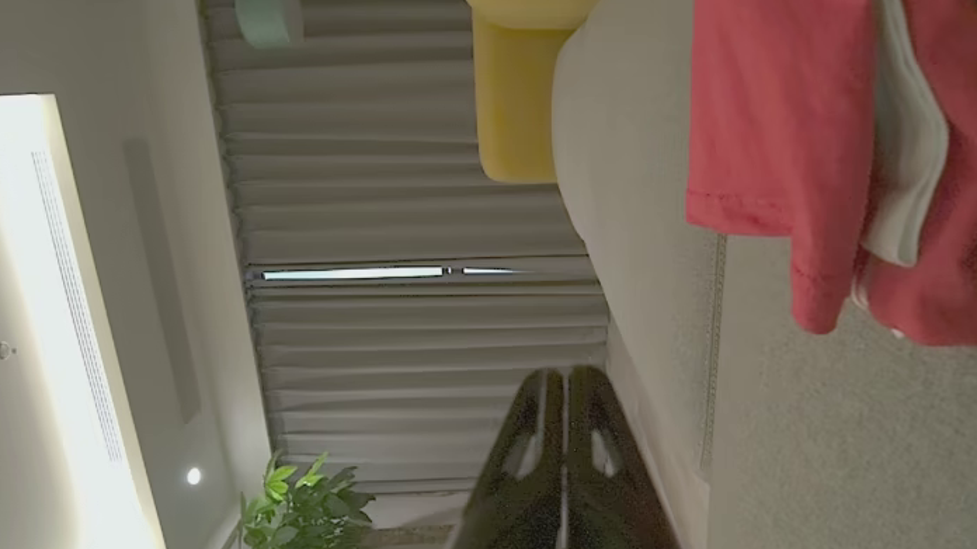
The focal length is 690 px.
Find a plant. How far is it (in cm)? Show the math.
Pixel: (305, 521)
Opposite edges: (242, 547), (364, 540)
Size in the image = sqrt((364 - 242)^2 + (547 - 540)^2) = 122 px
Real size ≈ 58.8 cm
Distance from the camera = focal length * real size / size in the image = 690 * 58.8 / 122 = 332.6 cm
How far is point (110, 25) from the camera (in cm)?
306.9
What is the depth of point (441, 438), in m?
4.22
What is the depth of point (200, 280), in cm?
374.5
